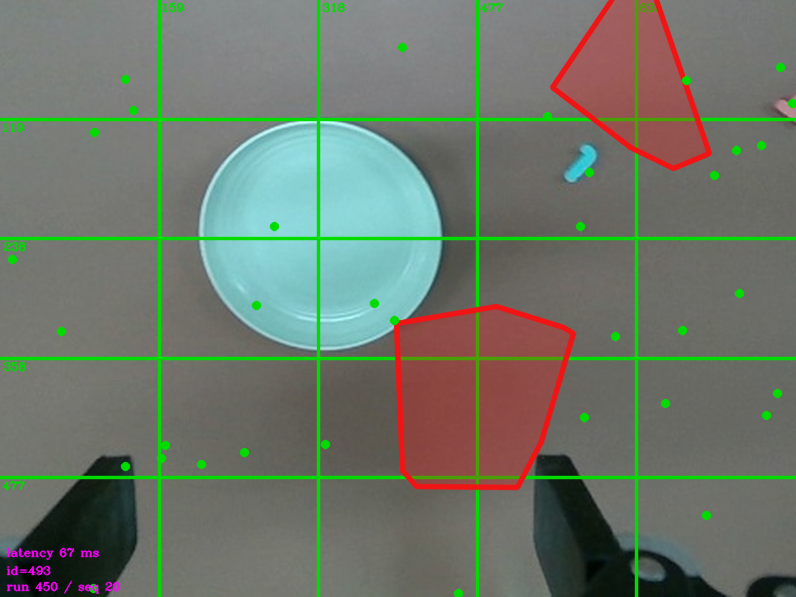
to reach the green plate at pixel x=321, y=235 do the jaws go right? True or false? false
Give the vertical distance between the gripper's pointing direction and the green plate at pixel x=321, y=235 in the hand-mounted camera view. up 0.8 cm
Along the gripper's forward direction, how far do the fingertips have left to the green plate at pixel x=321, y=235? about 41.1 cm
